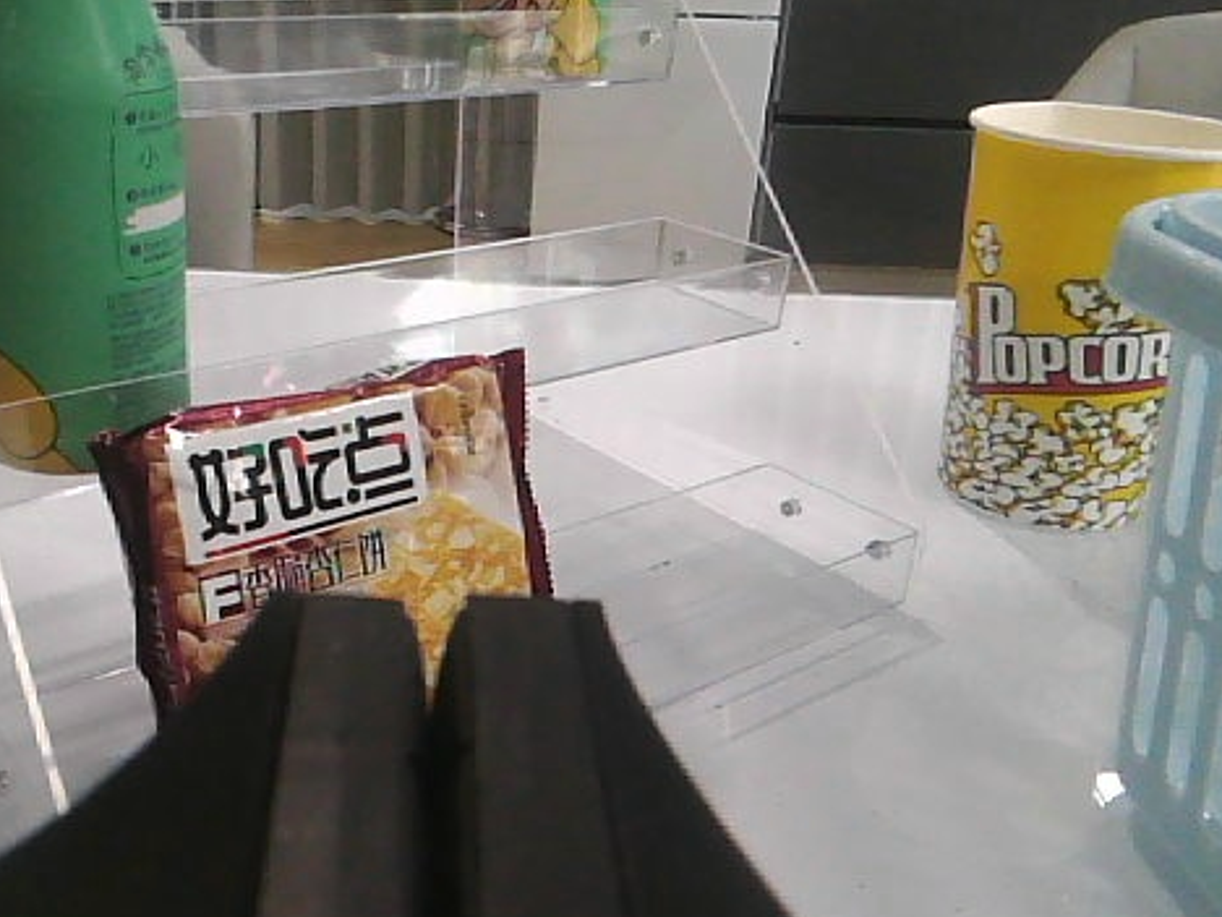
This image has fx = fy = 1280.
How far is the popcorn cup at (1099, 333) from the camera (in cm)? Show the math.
True size: about 19.4 cm
Edge pixels: (1081, 528), (1121, 109)
Apparent size = sqrt((1121 - 1081)^2 + (528 - 109)^2) = 421 px
Depth = focal length * true size / apparent size = 1280 * 19.4 / 421 = 59.0 cm
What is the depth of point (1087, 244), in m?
0.53
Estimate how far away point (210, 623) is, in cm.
35.0
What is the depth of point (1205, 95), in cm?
161.2
